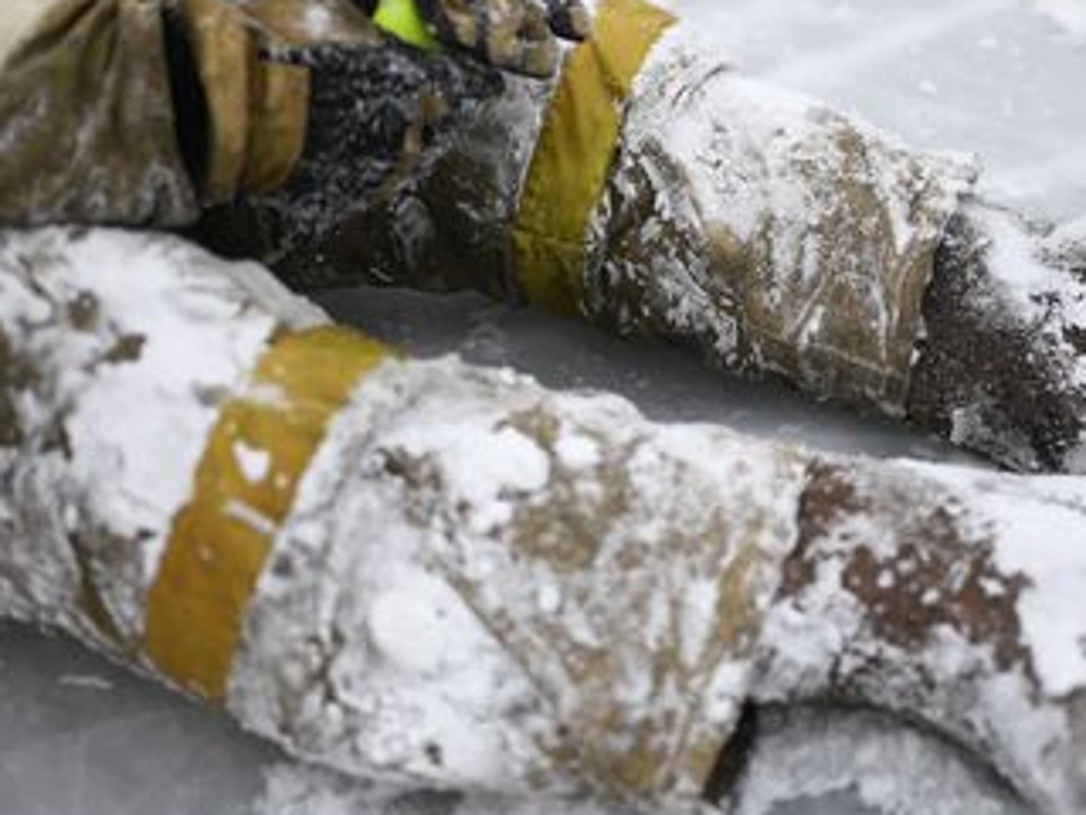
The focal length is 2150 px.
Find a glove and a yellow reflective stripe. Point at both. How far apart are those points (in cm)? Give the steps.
Glove: at (307, 103), depth ≈ 112.7 cm
Yellow reflective stripe: at (246, 500), depth ≈ 101.9 cm
Offset in the image plane ≈ 19.8 cm
Depth offset = 112.7 − 101.9 = 10.8 cm
Straight-line distance = √(offset in the image plane² + depth offset²) = √(19.8² + 10.8²) = 22.6 cm
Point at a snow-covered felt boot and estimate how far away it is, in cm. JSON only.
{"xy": [1033, 653], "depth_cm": 102.2}
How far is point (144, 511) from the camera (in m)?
1.026
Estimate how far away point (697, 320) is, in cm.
127.2
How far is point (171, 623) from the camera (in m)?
1.038
